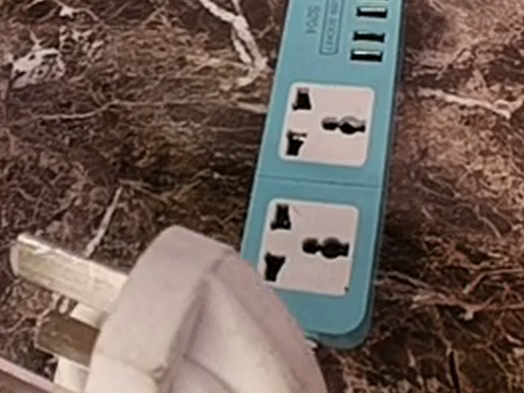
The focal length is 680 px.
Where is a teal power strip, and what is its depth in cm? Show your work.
Pixel: (315, 222)
Edges: (261, 146), (388, 161)
Span in pixels = √((388 - 261)² + (161 - 146)²) = 128 px
Actual span ≈ 4.9 cm
Distance from the camera = focal length × actual span / span in pixels = 680 × 4.9 / 128 = 26.0 cm
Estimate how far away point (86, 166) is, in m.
0.313
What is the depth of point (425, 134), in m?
0.286
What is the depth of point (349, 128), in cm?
26.1
